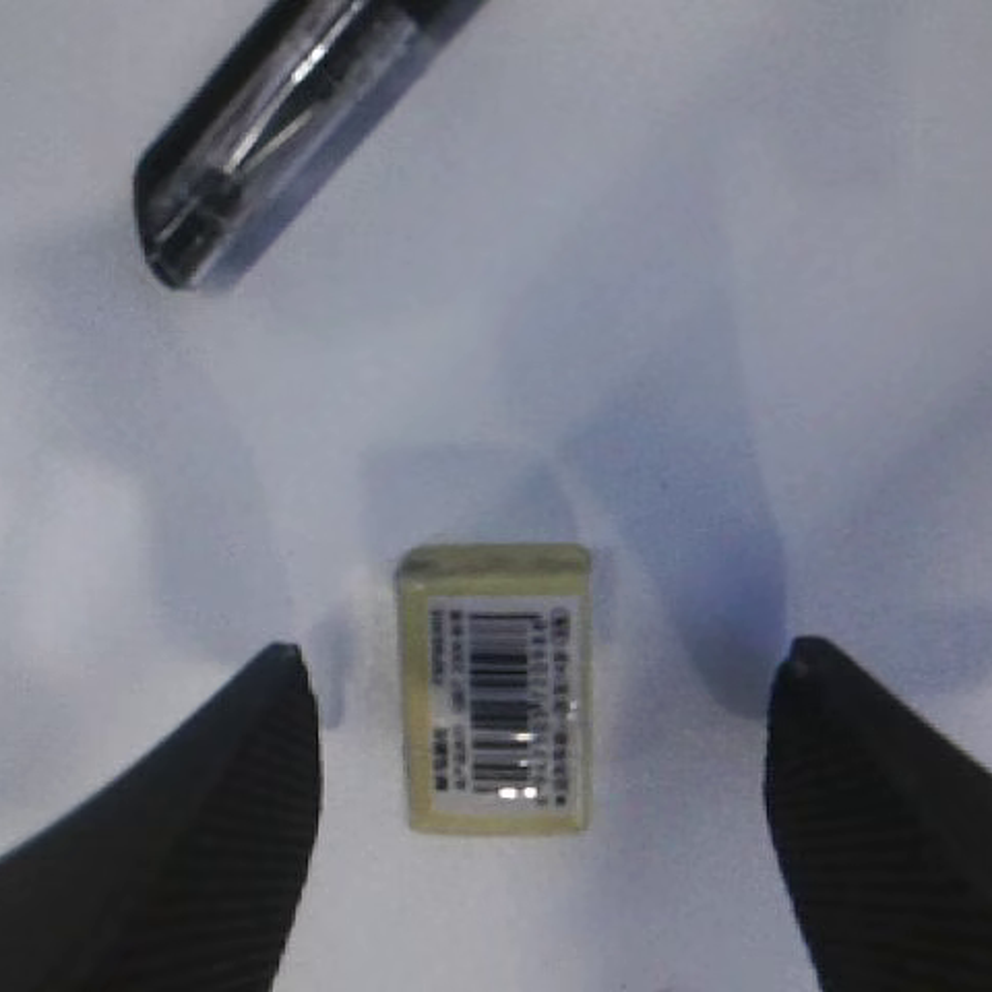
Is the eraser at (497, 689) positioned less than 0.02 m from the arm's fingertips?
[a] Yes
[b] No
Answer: [a]
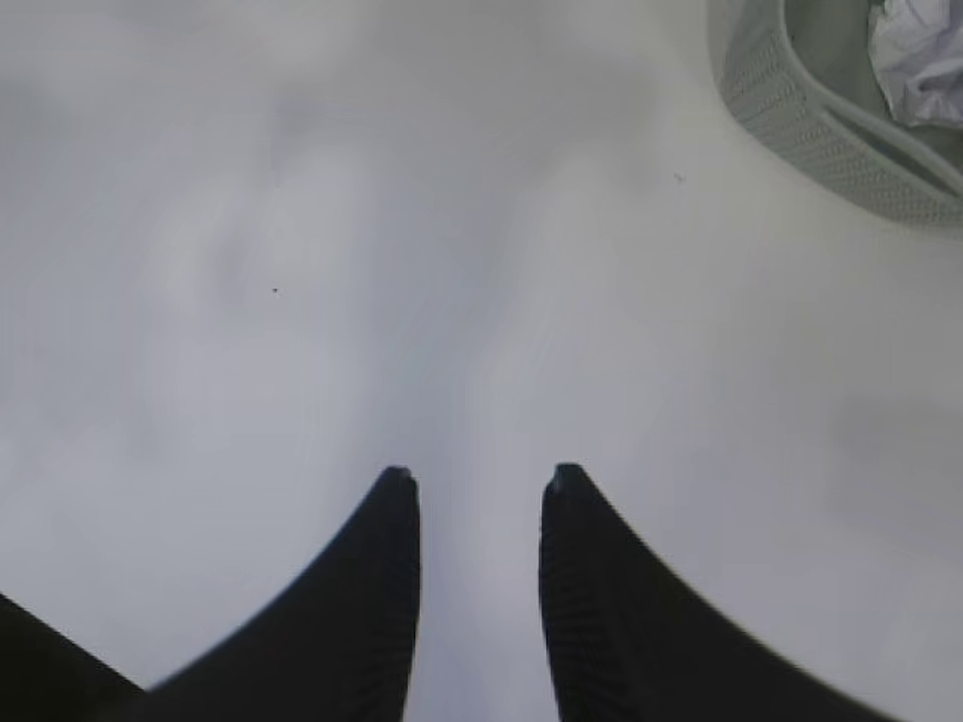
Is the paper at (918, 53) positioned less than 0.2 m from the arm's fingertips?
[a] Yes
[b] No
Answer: [b]
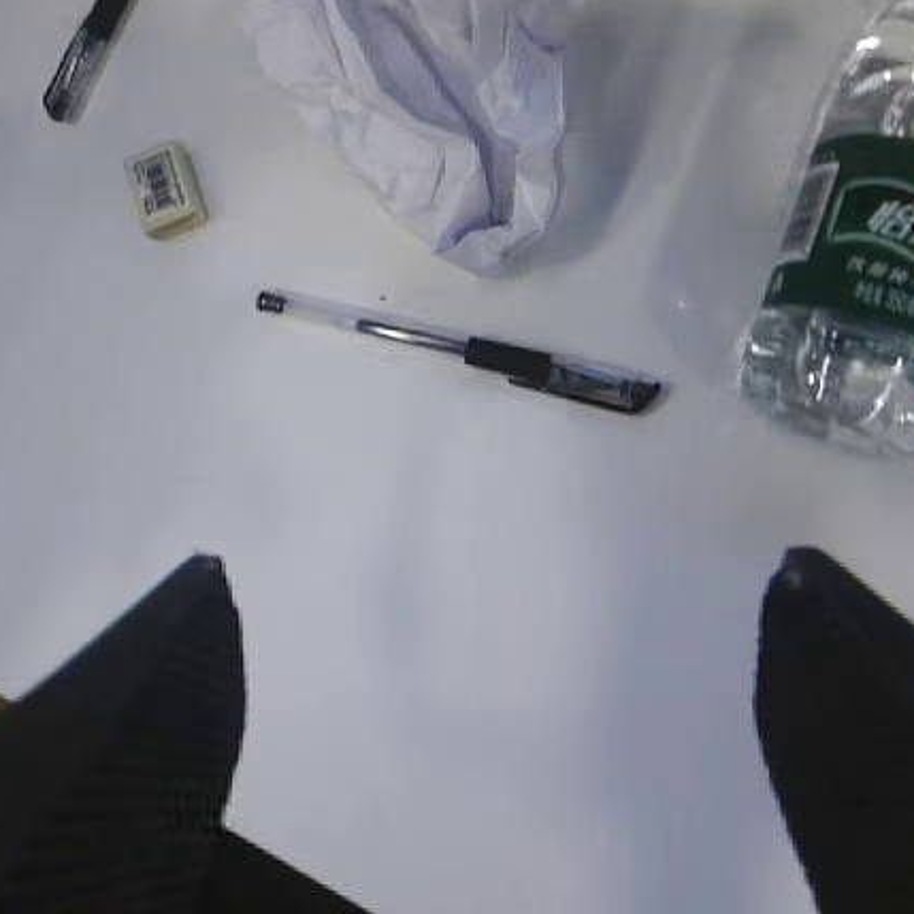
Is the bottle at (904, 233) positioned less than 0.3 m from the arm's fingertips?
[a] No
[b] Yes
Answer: [b]
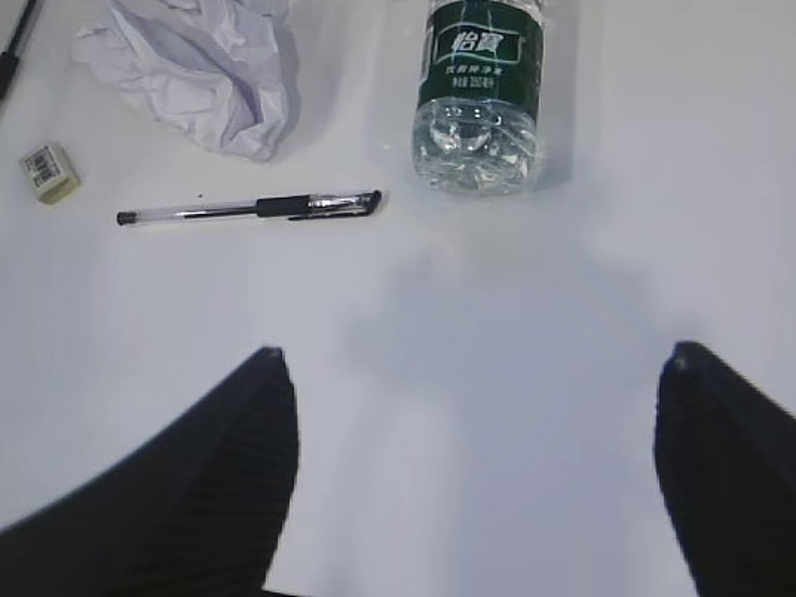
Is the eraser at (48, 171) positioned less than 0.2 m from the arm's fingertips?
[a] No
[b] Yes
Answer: [a]
